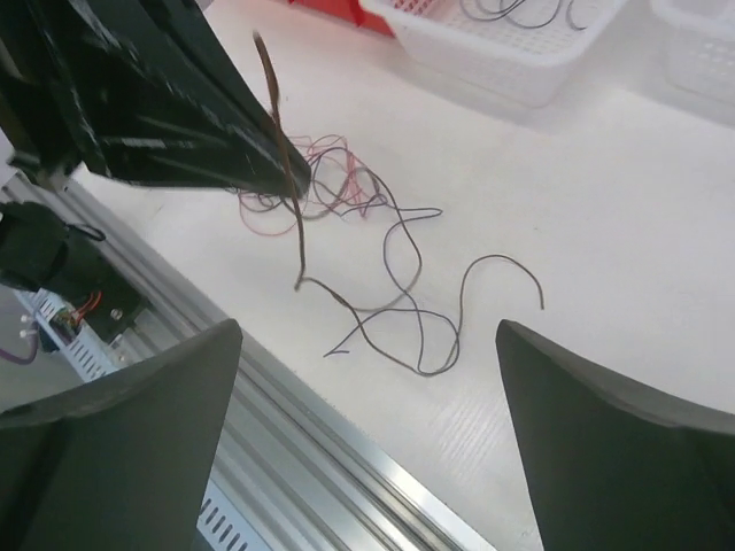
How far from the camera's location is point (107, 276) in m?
0.559

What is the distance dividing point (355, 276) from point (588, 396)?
397mm

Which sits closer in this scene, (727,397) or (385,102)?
(727,397)

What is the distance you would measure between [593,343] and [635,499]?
13.91 inches

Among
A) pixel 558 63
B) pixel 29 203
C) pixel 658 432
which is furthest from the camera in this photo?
pixel 29 203

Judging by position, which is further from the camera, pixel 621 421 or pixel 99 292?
pixel 99 292

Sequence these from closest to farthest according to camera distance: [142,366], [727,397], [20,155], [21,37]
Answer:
1. [142,366]
2. [21,37]
3. [20,155]
4. [727,397]

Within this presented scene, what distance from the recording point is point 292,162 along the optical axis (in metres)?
0.189

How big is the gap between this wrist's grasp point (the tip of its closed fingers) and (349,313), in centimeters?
31.6

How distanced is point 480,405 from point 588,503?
0.320 m

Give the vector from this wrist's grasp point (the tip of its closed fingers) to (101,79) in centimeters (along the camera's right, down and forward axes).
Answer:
(-9.5, -8.8, 0.8)

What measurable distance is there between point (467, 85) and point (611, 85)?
0.159 meters

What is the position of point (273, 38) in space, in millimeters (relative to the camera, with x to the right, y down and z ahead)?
(-146, -364, 675)

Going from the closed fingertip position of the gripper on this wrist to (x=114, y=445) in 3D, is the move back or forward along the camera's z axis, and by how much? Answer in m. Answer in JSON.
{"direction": "back", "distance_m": 0.073}

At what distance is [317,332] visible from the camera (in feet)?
1.529

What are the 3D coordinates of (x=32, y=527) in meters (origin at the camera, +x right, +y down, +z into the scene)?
(-0.048, 0.036, 0.062)

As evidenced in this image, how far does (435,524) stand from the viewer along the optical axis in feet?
1.208

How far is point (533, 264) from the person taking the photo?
43.2 cm

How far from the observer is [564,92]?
501 millimetres

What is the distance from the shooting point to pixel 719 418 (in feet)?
0.232

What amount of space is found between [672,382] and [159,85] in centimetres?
41.4

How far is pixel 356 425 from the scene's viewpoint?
0.418 m

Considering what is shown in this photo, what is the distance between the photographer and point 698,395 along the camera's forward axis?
0.353 m

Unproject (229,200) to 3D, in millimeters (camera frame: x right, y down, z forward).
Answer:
(-181, -99, 572)

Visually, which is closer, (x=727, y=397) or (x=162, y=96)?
(x=162, y=96)

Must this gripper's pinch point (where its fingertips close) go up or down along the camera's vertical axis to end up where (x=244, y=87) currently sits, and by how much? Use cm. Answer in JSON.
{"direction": "up", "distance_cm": 8.8}

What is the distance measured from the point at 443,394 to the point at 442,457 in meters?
0.055
